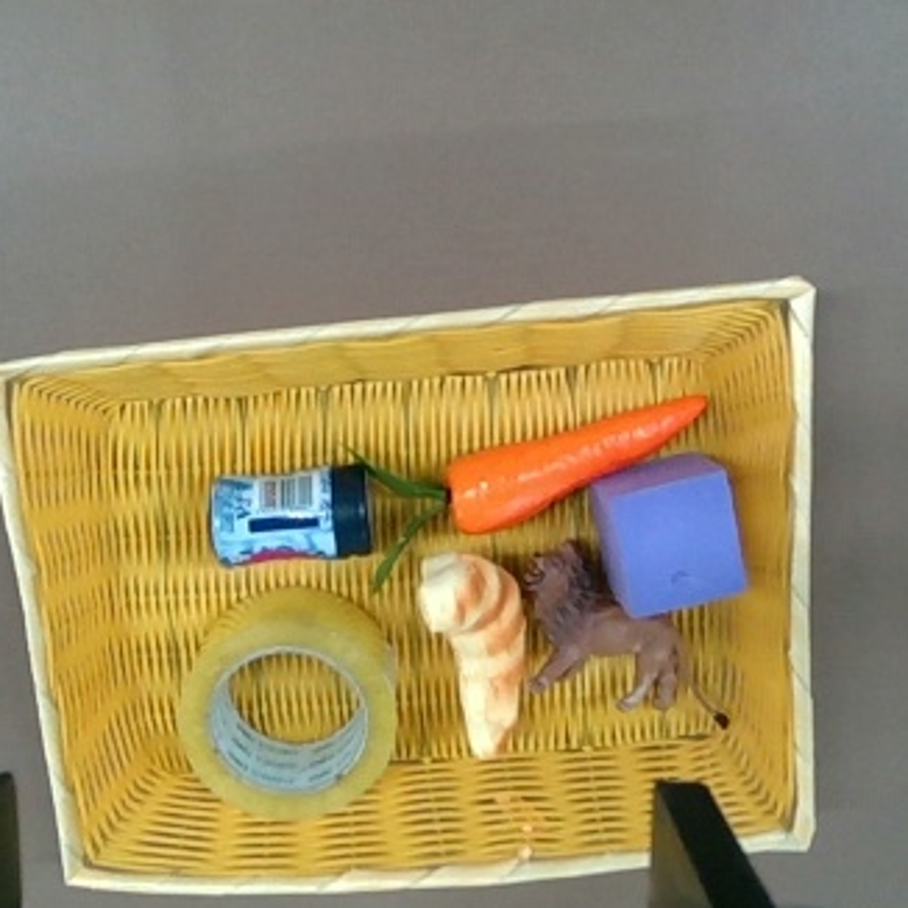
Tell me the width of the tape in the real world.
About 10.7 centimetres.
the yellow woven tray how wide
Maybe 38.0 centimetres.
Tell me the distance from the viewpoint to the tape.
That's 56.1 centimetres.
